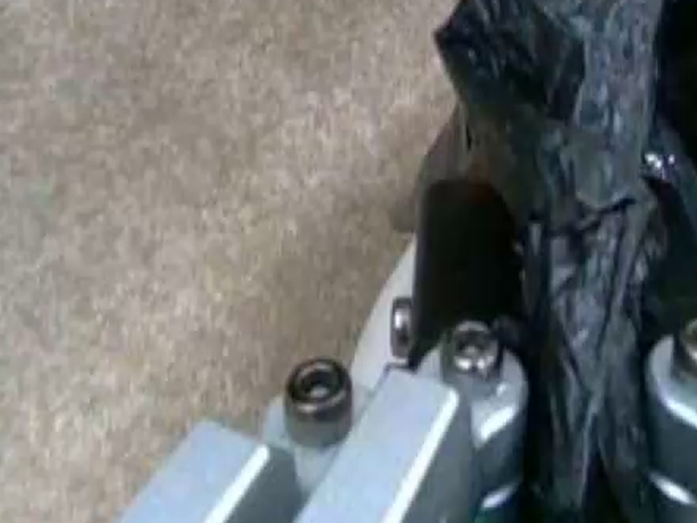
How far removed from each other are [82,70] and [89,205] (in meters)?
0.049

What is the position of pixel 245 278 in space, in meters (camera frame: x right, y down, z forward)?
(-0.046, 0.005, 0.370)

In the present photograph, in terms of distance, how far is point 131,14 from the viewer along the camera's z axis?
37.8 cm

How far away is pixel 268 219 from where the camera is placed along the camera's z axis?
0.381m

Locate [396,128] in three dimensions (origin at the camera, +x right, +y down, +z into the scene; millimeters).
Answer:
(27, -55, 421)

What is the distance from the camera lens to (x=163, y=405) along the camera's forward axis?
0.344 metres

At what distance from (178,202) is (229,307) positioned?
0.142 feet

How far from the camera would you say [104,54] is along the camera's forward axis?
1.210ft

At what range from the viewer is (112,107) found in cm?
36.4

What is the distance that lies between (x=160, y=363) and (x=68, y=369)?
0.115 ft

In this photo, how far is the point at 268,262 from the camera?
376 millimetres

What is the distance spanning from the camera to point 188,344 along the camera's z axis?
13.92 inches

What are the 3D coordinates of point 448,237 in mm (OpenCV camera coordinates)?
(15, -3, 116)

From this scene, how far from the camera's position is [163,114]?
1.223 feet

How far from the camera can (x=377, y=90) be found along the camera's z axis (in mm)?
422

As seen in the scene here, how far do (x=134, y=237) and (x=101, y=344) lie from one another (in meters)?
0.038
